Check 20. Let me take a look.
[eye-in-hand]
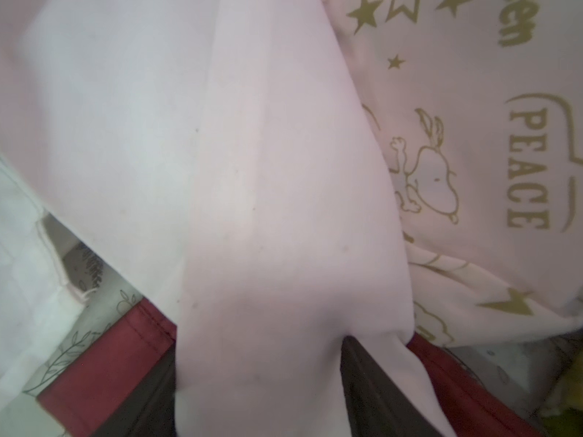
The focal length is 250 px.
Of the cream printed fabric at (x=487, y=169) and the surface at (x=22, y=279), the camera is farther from the cream printed fabric at (x=487, y=169).
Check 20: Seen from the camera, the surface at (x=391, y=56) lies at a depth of 12.0 cm.
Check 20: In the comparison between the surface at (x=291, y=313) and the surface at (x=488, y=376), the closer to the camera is the surface at (x=291, y=313).
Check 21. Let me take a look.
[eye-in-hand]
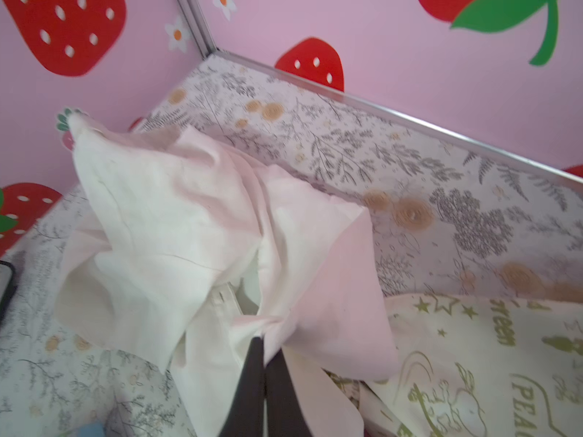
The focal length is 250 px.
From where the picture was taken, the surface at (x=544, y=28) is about 24.2 cm away.
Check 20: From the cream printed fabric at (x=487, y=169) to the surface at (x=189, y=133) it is 12.2 cm.
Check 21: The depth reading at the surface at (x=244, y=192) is 25.8 cm.
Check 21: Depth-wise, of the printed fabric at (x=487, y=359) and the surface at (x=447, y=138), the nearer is the printed fabric at (x=487, y=359).
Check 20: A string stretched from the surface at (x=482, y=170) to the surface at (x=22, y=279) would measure 19.3 cm.
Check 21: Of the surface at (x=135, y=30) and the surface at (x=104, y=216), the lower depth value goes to the surface at (x=104, y=216).
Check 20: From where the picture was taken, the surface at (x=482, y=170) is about 11.3 cm away.
